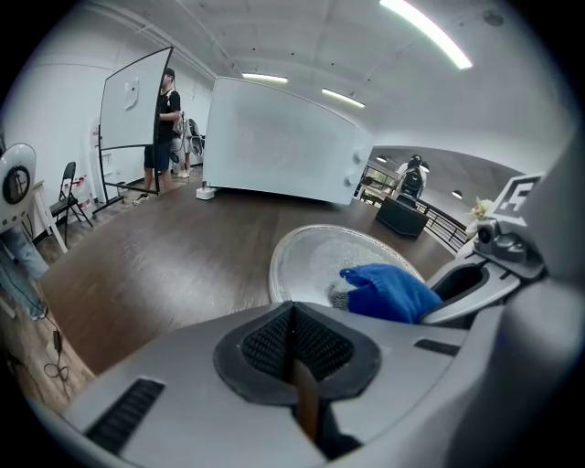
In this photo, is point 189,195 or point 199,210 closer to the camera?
point 199,210

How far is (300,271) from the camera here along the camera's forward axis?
0.16m

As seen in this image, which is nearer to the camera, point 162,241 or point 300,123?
point 162,241

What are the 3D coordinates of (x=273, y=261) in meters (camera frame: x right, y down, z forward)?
(-0.020, 0.034, 0.159)

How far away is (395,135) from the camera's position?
3017mm

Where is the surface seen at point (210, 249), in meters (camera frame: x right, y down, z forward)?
(-0.100, 0.020, 0.158)

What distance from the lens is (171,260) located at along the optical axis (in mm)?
125

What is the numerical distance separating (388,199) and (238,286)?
1.795ft

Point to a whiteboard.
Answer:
[132,96]

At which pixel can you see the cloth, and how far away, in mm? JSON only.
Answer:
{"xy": [388, 291], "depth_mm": 95}

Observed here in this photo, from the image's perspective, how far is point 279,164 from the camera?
31.4cm

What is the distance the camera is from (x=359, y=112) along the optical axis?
11.303 ft

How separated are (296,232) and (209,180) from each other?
23.6 centimetres

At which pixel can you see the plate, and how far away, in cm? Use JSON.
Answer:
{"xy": [320, 256], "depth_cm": 19.0}

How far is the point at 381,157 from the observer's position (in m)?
4.33

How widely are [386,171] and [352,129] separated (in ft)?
18.93

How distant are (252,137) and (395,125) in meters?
5.25

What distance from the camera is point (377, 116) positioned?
11.303 feet

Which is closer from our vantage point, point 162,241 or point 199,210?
point 162,241

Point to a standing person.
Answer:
(166,119)

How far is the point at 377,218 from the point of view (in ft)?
1.58
